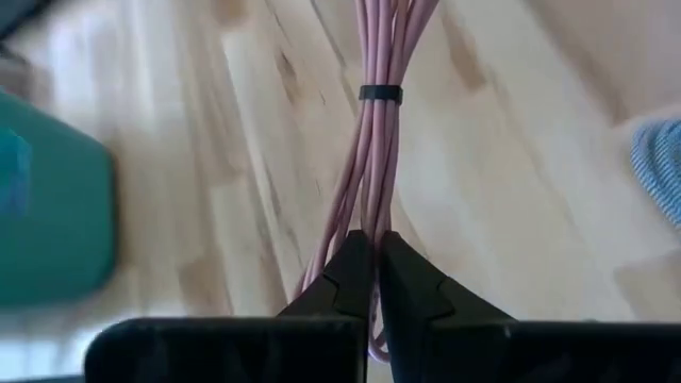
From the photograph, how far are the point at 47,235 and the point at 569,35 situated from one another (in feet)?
1.225

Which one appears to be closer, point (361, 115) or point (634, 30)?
point (361, 115)

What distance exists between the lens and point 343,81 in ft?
0.845

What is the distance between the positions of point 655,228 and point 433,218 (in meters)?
0.109

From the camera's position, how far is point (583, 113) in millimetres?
195

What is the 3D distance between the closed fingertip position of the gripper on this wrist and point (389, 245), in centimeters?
1.7

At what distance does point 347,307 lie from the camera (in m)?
0.062

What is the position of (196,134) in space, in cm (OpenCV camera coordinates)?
(-12.7, -5.2, 29.8)

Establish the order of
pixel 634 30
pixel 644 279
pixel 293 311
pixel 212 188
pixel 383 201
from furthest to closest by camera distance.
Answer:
pixel 212 188 > pixel 634 30 > pixel 644 279 > pixel 383 201 > pixel 293 311

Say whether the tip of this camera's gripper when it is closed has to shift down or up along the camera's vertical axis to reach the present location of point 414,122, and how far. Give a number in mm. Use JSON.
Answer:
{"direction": "up", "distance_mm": 67}

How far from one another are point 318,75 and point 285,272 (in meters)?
0.151

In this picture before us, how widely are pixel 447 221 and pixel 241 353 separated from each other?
0.187 m

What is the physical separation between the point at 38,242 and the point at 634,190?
0.371m

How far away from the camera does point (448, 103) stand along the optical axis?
22.5cm

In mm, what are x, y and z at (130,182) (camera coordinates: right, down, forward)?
(-195, -11, 314)

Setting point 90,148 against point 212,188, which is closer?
point 212,188

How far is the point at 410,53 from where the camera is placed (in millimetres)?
104

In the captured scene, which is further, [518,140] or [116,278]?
[116,278]

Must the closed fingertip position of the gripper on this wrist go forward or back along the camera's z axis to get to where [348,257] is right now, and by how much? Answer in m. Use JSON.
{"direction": "back", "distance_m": 0.024}

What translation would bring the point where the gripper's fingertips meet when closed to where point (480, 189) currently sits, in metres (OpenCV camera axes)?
(0.072, -0.022, 0.095)

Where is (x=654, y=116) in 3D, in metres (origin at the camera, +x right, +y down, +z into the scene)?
(0.167, -0.042, 0.183)

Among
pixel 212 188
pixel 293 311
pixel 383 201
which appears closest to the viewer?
pixel 293 311

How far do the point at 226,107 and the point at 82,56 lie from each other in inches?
9.38

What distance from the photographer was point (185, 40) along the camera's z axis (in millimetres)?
334

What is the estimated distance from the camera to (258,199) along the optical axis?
25.9 cm

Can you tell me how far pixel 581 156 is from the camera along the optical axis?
0.624 ft

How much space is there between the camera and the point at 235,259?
25.4cm
